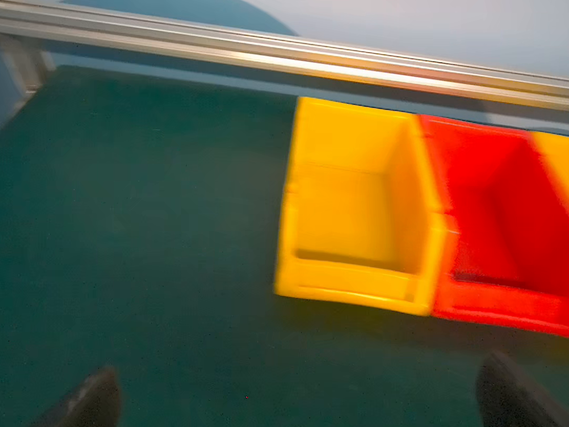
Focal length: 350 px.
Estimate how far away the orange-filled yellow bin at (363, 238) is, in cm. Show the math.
Actual size ≈ 18.1 cm
Opposite edges: (356, 304), (384, 110)
Apparent size = sqrt((384 - 356)^2 + (304 - 110)^2) = 196 px
Depth = focal length * actual size / apparent size = 350 * 18.1 / 196 = 32.3 cm
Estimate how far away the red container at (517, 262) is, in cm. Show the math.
Actual size ≈ 17.4 cm
Opposite edges: (504, 129), (516, 327)
Apparent size = sqrt((516 - 504)^2 + (327 - 129)^2) = 198 px
Depth = focal length * actual size / apparent size = 350 * 17.4 / 198 = 30.8 cm
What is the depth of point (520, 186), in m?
0.340
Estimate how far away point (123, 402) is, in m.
0.236
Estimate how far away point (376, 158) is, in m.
0.391
